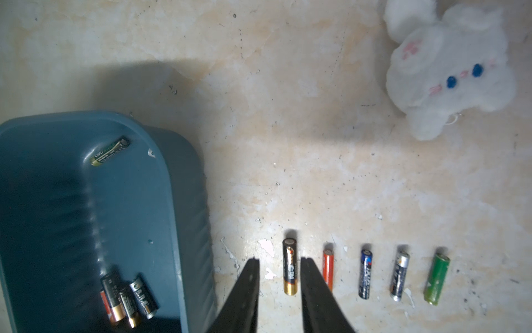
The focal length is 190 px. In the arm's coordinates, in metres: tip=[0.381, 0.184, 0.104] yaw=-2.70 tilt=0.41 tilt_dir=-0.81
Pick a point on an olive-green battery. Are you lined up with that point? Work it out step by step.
Olive-green battery: pixel (110, 150)
Going straight down, the gripper lands at: (288, 211)
Error right in the picture ≈ -0.180 m
Error up in the picture ≈ 0.055 m
Picture right, in the arm's axes = (cos(yaw), sin(yaw)) = (cos(-2.70), sin(-2.70)) = (-0.904, -0.427)
Picture up, in the arm's axes = (-sin(yaw), cos(yaw)) = (0.427, -0.904)
Move = error right × picture right + error up × picture up = -0.180 × (-0.904, -0.427) + 0.055 × (0.427, -0.904) = (0.186, 0.027) m
New position = tip + move = (0.381, 0.184) + (0.186, 0.027) = (0.567, 0.211) m
Distance to move = √(0.186² + 0.027²) = 0.188 m
Lined up (within 0.02 m)? 0.188 ≥ 0.02, so no
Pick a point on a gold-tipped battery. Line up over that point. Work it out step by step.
Gold-tipped battery: pixel (289, 267)
Going straight down, the gripper lands at: (288, 211)
Error right in the picture ≈ 0.002 m
Error up in the picture ≈ -0.046 m
Picture right, in the arm's axes = (cos(yaw), sin(yaw)) = (cos(-2.70), sin(-2.70)) = (-0.904, -0.427)
Picture up, in the arm's axes = (-sin(yaw), cos(yaw)) = (0.427, -0.904)
Move = error right × picture right + error up × picture up = 0.002 × (-0.904, -0.427) + (-0.046) × (0.427, -0.904) = (-0.021, 0.041) m
New position = tip + move = (0.381, 0.184) + (-0.021, 0.041) = (0.360, 0.225) m
Distance to move = √((-0.021)² + 0.041²) = 0.046 m
Lined up already (within 0.02 m)? 0.046 ≥ 0.02, so no
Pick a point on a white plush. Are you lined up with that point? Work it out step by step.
White plush: pixel (449, 65)
Going straight down, the gripper lands at: (288, 211)
Error right in the picture ≈ 0.105 m
Error up in the picture ≈ 0.108 m
Picture right, in the arm's axes = (cos(yaw), sin(yaw)) = (cos(-2.70), sin(-2.70)) = (-0.904, -0.427)
Picture up, in the arm's axes = (-sin(yaw), cos(yaw)) = (0.427, -0.904)
Move = error right × picture right + error up × picture up = 0.105 × (-0.904, -0.427) + 0.108 × (0.427, -0.904) = (-0.049, -0.142) m
New position = tip + move = (0.381, 0.184) + (-0.049, -0.142) = (0.332, 0.042) m
Distance to move = √((-0.049)² + (-0.142)²) = 0.150 m
Lined up (within 0.02 m)? 0.150 ≥ 0.02, so no
